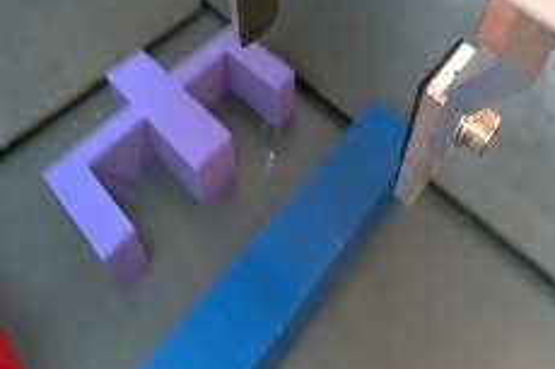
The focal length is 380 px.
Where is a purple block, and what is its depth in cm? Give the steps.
Pixel: (165, 116)
Edges: (111, 89), (218, 189)
Size in the image = √((218 - 111)² + (189 - 89)²) = 146 px
Real size ≈ 9.9 cm
Distance = focal length × real size / size in the image = 380 × 9.9 / 146 = 25.8 cm
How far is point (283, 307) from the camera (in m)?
0.180
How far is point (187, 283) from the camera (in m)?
0.224
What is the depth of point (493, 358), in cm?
20.7
